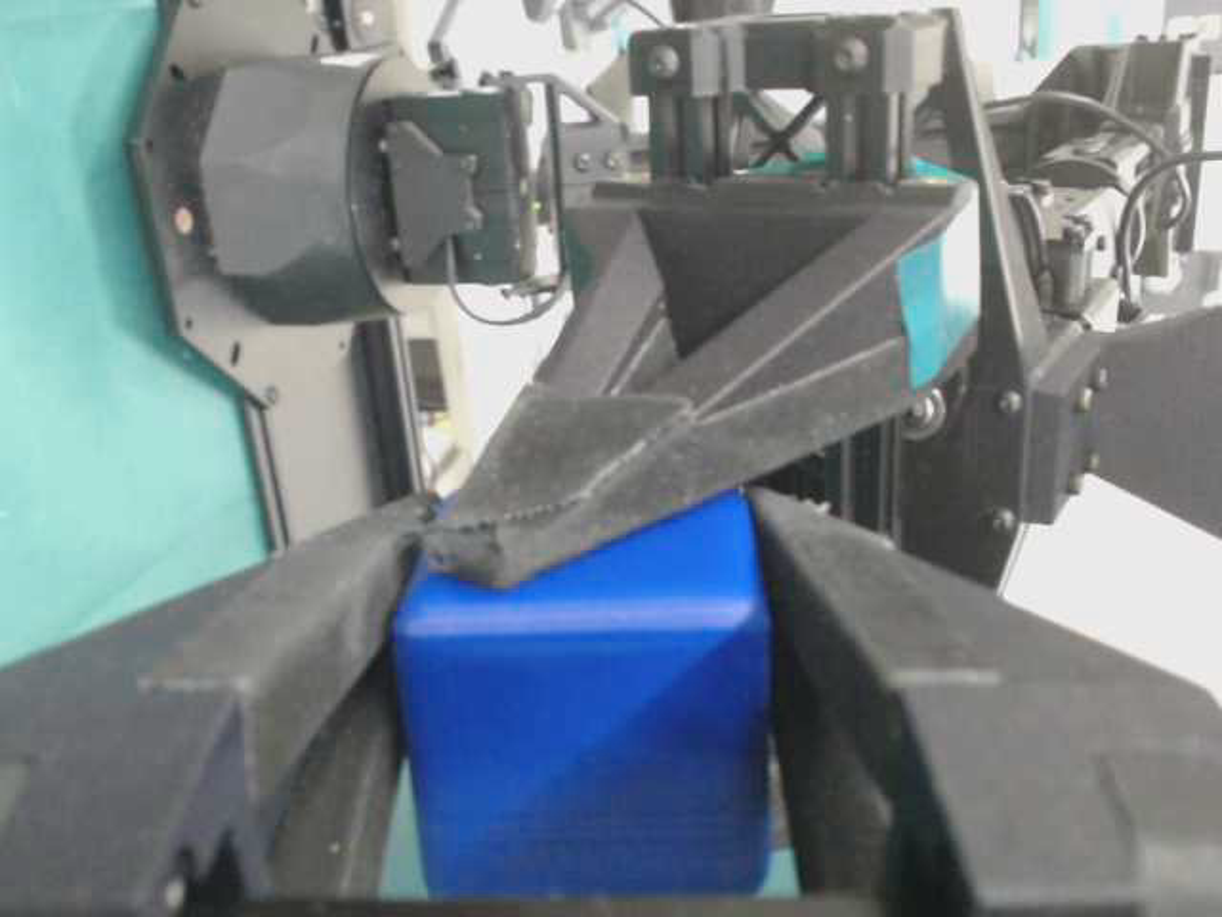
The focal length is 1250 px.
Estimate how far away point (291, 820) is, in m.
0.117
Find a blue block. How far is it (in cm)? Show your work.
Location: (583, 734)
Edge pixels: (403, 723), (770, 689)
Size in the image = sqrt((770 - 403)**2 + (723 - 689)**2) = 369 px
Actual size ~ 3.7 cm
Distance from the camera = focal length * actual size / size in the image = 1250 * 3.7 / 369 = 12.5 cm
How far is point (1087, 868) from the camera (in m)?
0.078
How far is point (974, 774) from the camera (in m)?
0.080
